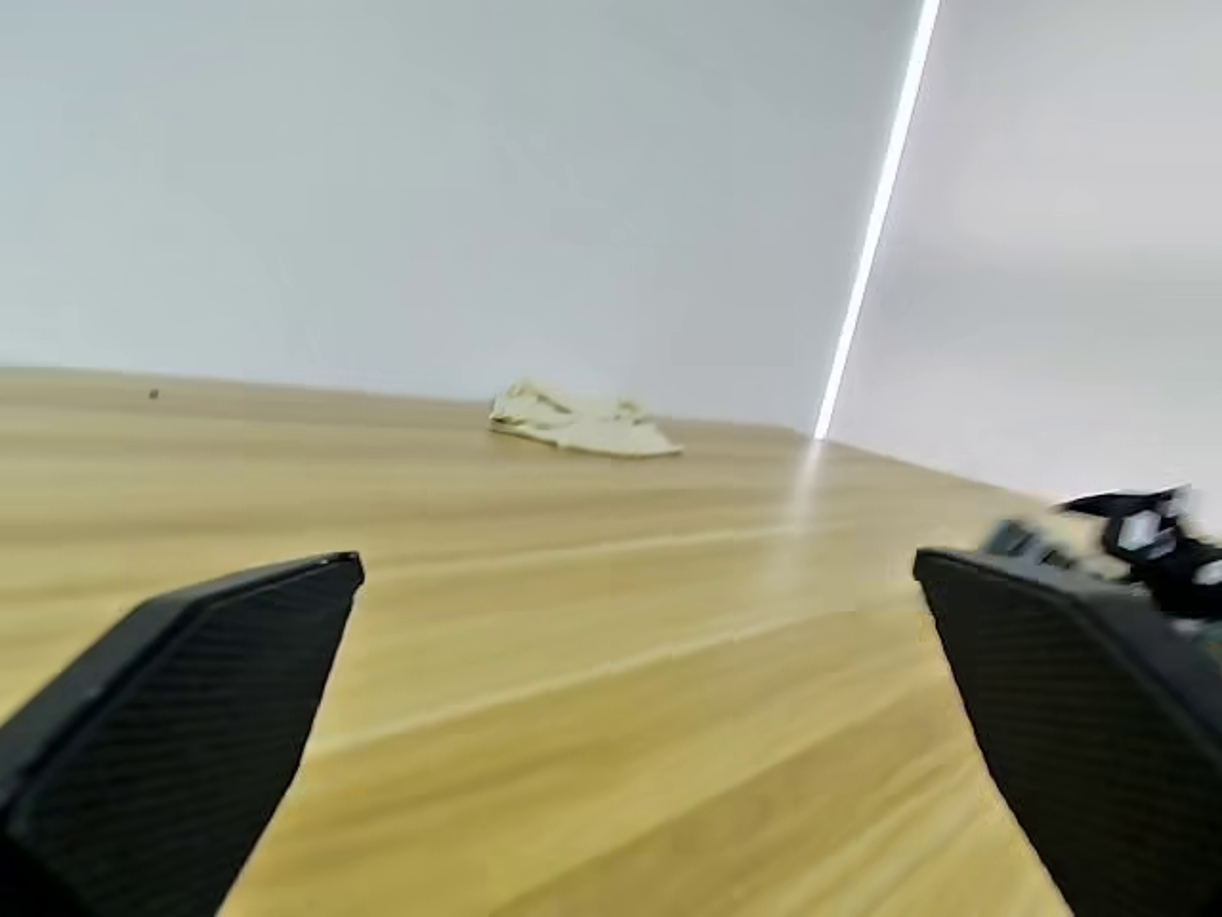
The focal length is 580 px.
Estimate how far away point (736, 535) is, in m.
0.437
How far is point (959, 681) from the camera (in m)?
0.087
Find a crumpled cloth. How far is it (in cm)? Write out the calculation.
Position in the image: (577, 423)
Endpoints: (491, 403), (670, 440)
Span in pixels = sqrt((670 - 491)**2 + (440 - 403)**2) = 183 px
True span ~ 22.1 cm
Distance from the camera = focal length * true span / span in pixels = 580 * 22.1 / 183 = 70.0 cm
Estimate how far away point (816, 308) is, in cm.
97.5
